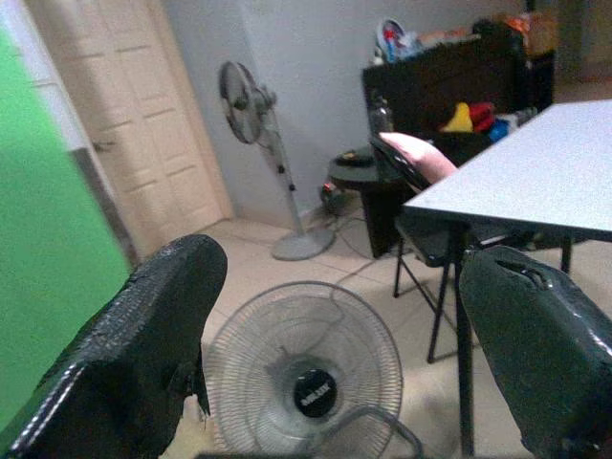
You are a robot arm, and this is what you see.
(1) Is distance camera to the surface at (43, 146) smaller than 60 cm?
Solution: yep
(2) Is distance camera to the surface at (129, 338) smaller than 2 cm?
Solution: nope
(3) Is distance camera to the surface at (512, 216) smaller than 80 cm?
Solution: yep
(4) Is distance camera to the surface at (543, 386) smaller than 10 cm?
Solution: yep
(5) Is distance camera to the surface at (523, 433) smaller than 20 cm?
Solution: yep
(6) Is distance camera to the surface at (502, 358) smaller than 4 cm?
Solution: nope
